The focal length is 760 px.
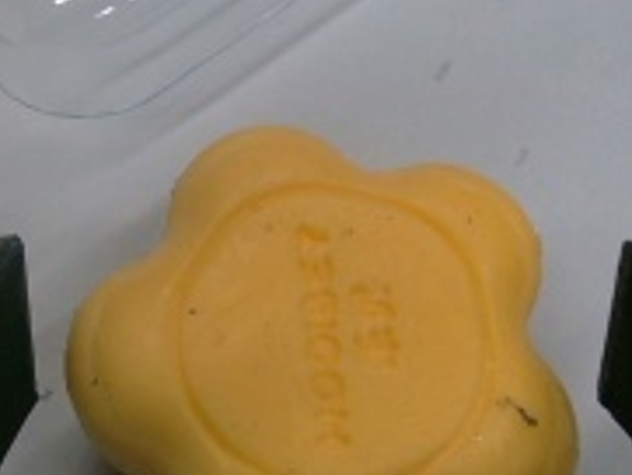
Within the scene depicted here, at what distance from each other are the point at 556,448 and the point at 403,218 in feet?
0.105

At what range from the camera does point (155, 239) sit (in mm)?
129

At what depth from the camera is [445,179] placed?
0.333 ft

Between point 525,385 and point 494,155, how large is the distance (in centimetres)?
6.2

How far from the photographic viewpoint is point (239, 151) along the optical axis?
0.101m

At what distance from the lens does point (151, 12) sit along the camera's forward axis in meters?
0.147

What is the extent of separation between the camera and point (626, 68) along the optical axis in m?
0.153

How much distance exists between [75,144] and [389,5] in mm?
68

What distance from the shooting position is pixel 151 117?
0.453 ft

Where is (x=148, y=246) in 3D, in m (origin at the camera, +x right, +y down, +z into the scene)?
(-0.029, 0.002, 0.128)

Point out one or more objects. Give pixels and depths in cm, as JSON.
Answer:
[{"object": "flower-shaped soap", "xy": [326, 368], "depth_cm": 8.8}]

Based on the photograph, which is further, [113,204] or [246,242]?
[113,204]

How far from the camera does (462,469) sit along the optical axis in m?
0.087

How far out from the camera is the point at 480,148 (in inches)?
5.61

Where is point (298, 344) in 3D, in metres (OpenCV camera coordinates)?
(-0.002, 0.012, 0.089)

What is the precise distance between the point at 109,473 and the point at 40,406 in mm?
15

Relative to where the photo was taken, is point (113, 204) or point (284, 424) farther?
point (113, 204)
